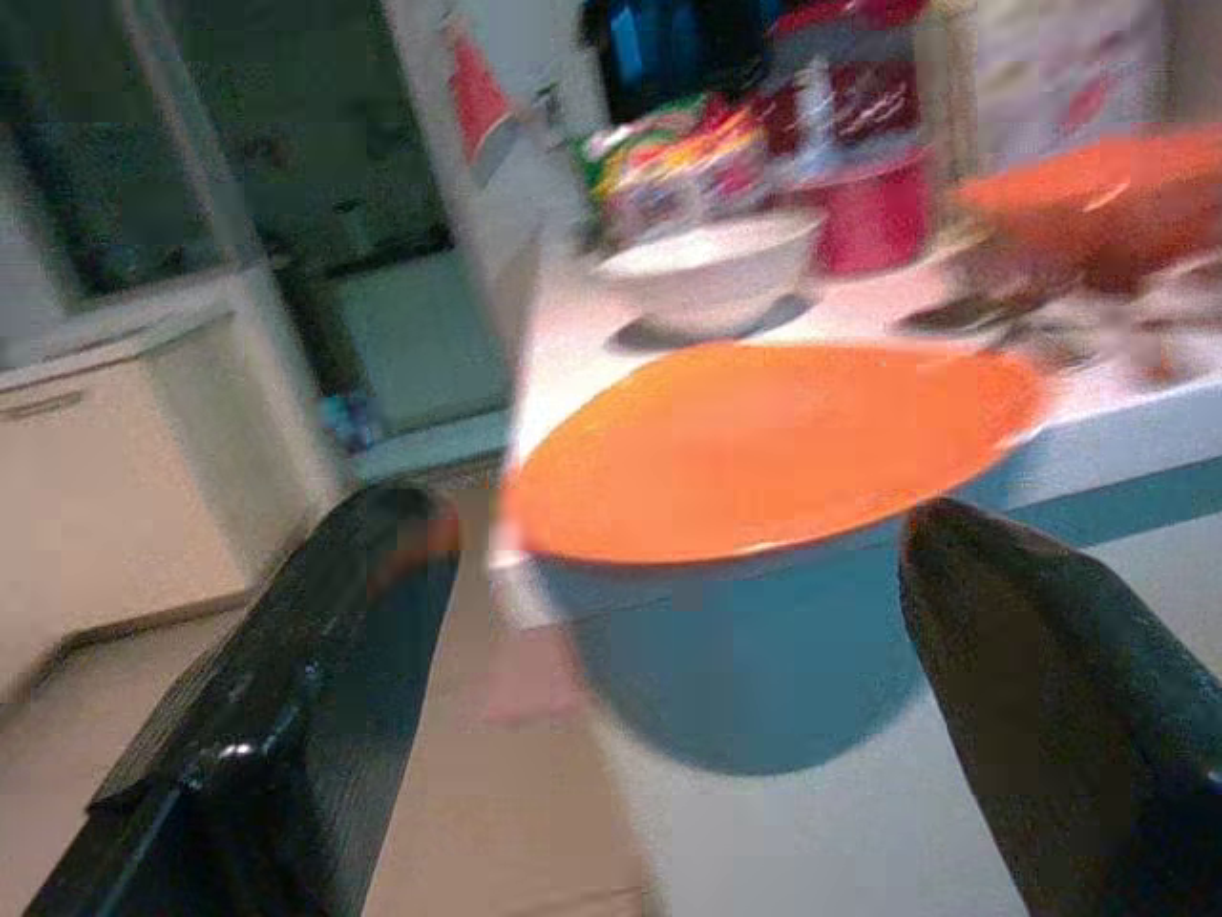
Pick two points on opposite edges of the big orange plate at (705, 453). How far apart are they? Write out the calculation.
Actual size ≈ 22.3 cm
Opposite edges: (519, 470), (1036, 423)
Size in pixels = √((1036 - 519)² + (470 - 423)²) = 519 px
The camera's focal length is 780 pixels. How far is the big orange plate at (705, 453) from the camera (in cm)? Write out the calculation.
Distance = focal length × actual size / size in pixels = 780 × 22.3 / 519 = 33.5 cm
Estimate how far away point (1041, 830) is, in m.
0.07
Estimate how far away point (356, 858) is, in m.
0.07
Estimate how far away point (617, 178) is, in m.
0.68
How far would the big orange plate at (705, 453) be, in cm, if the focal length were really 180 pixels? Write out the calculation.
Distance = focal length × actual size / size in pixels = 180 × 22.3 / 519 = 7.7 cm
